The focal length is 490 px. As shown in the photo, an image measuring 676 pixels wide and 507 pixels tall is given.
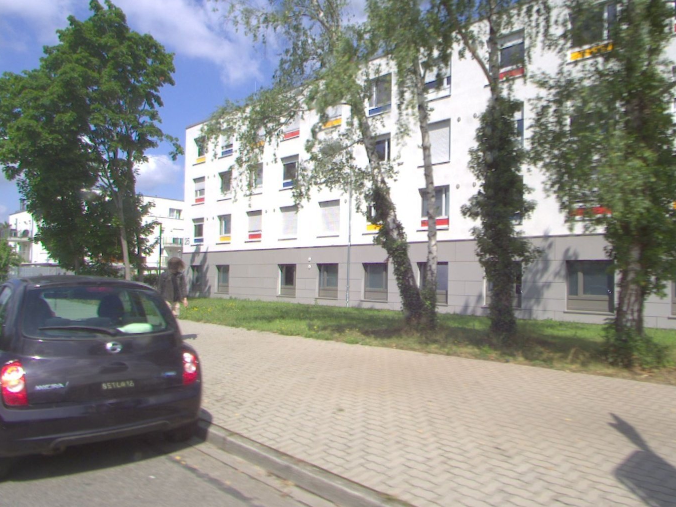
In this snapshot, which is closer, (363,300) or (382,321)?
(382,321)

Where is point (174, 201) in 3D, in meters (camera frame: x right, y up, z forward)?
(-22.93, 7.01, 72.96)

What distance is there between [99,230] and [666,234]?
2526 centimetres

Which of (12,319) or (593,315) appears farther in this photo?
(593,315)

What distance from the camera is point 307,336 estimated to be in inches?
442

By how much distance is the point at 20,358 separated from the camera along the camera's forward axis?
3894 millimetres

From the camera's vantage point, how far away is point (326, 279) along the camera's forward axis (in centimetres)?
2671

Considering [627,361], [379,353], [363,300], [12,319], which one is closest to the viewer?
[12,319]

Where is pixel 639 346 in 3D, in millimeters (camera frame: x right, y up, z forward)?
(4794, -1422, 7329)

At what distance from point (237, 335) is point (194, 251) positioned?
25.8 metres

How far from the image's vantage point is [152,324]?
4671mm

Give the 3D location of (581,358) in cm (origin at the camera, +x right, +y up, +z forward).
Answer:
(409, -170, 784)

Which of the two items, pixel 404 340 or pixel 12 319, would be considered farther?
pixel 404 340

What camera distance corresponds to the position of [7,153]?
84.6ft

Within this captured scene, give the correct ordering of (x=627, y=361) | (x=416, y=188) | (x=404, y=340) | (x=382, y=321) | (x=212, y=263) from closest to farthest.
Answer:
(x=627, y=361) < (x=404, y=340) < (x=382, y=321) < (x=416, y=188) < (x=212, y=263)

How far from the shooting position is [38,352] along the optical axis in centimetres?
392

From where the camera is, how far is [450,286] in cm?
2066

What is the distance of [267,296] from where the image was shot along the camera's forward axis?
98.4ft

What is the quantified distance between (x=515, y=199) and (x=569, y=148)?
237 centimetres

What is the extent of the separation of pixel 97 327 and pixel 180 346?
0.69 m

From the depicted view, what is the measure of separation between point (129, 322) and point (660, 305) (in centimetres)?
1597

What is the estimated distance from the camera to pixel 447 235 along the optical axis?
2096 centimetres

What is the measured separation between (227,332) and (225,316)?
3.02 metres
